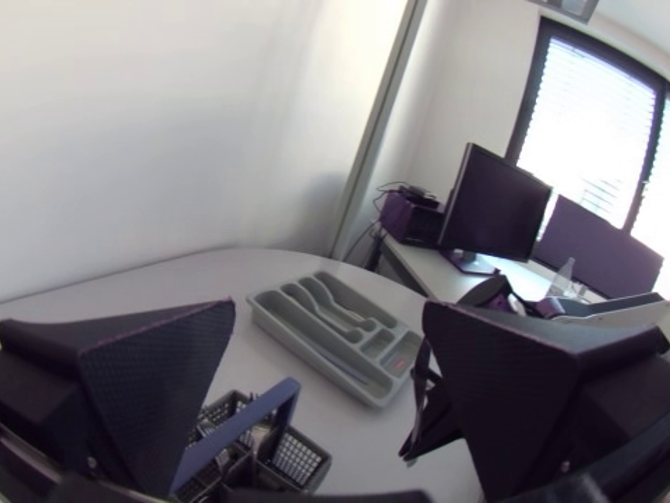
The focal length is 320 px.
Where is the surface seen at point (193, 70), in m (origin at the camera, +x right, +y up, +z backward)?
(-0.319, 0.401, -0.575)

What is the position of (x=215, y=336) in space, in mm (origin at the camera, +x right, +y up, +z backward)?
(-35, -26, -88)

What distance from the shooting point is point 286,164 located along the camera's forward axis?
1028 mm

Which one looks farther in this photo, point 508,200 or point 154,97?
point 508,200

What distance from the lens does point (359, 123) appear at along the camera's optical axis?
1.31 meters

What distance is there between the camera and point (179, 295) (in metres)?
0.65

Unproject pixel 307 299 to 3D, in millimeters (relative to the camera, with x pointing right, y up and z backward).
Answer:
(-64, -115, -743)

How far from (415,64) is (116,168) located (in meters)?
1.67

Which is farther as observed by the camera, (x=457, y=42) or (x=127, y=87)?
(x=457, y=42)

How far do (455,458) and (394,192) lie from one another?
125.7cm

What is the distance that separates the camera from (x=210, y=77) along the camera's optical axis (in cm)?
62.1

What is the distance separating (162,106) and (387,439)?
79.2 centimetres

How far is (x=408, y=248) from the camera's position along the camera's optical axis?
1.45 metres

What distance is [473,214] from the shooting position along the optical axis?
127.1 centimetres

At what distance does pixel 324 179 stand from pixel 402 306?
2.046 feet

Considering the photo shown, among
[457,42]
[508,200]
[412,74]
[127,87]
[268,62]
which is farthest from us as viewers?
[457,42]

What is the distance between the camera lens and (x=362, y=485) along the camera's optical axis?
38.1 centimetres

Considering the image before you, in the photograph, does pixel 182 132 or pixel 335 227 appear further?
pixel 335 227

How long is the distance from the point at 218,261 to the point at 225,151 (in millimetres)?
303

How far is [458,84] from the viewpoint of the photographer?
6.333 feet

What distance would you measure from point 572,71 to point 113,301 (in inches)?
113.17

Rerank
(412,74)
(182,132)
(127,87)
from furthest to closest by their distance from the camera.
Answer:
(412,74) → (182,132) → (127,87)

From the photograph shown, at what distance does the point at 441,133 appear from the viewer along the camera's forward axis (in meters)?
2.07
